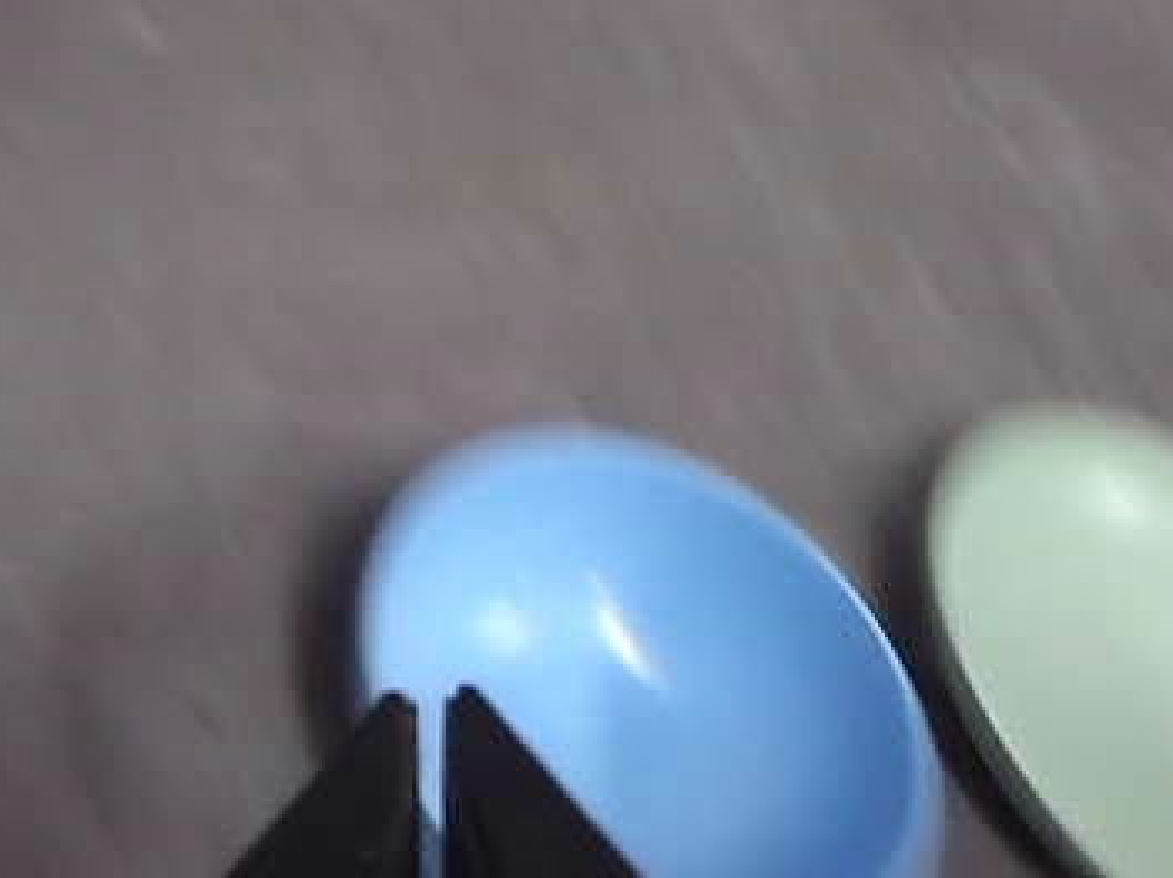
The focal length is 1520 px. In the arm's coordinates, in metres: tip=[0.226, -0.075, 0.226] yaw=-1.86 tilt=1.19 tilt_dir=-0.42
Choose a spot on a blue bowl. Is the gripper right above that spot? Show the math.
Blue bowl: at (661, 702)
Where the gripper would land: below the picture
Error right in the picture ≈ 0.124 m
Error up in the picture ≈ 0.154 m
Picture right, in the arm's axes = (cos(yaw), sin(yaw)) = (cos(-1.86), sin(-1.86)) = (-0.285, -0.958)
Picture up, in the arm's axes = (-sin(yaw), cos(yaw)) = (0.958, -0.285)
Move = error right · picture right + error up · picture up = 0.124 · (-0.285, -0.958) + 0.154 · (0.958, -0.285) = (0.112, -0.163) m
Target = tip + move = (0.226, -0.075) + (0.112, -0.163) = (0.338, -0.238) m
Distance to move = √(0.112² + (-0.163)²) = 0.198 m
Lined up (within 0.02 m)? 0.198 ≥ 0.02, so no
